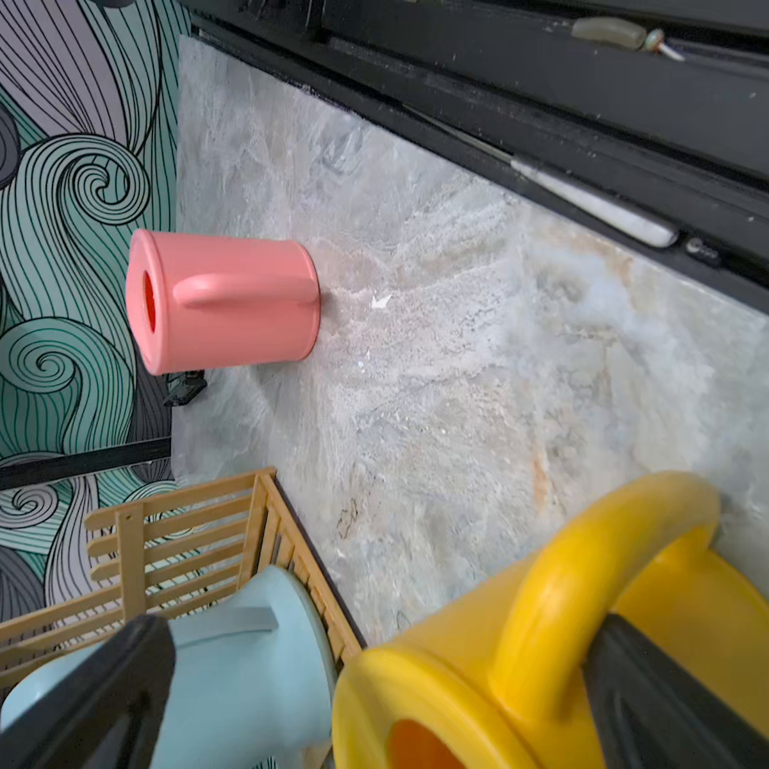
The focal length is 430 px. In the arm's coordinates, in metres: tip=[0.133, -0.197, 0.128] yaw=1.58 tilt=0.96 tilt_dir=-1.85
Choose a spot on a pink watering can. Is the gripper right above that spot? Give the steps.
Pink watering can: pixel (222, 297)
Spot straight below the gripper: (634, 481)
Error right in the image ≈ -0.210 m
Error up in the image ≈ 0.062 m
Image right, in the arm's axes = (cos(yaw), sin(yaw)) = (cos(1.58), sin(1.58)) = (-0.009, 1.000)
Image up, in the arm's axes = (-sin(yaw), cos(yaw)) = (-1.000, -0.009)
Move = error right × image right + error up × image up = -0.210 × (-0.009, 1.000) + 0.062 × (-1.000, -0.009) = (-0.060, -0.211) m
Target = tip + move = (0.133, -0.197) + (-0.060, -0.211) = (0.073, -0.408) m
Distance to move = √((-0.060)² + (-0.211)²) = 0.219 m
Lined up (within 0.02 m)? 0.219 ≥ 0.02, so no
